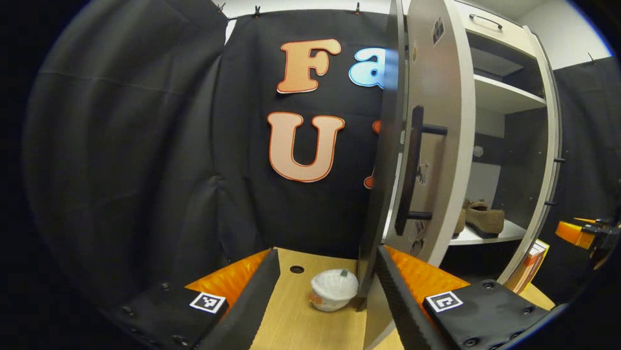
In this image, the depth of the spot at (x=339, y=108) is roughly 0.770 m.
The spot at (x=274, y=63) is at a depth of 0.778 m.
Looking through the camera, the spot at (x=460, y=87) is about 0.166 m away.
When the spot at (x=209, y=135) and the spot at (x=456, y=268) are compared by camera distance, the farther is the spot at (x=209, y=135).
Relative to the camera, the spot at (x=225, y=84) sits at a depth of 0.794 m.
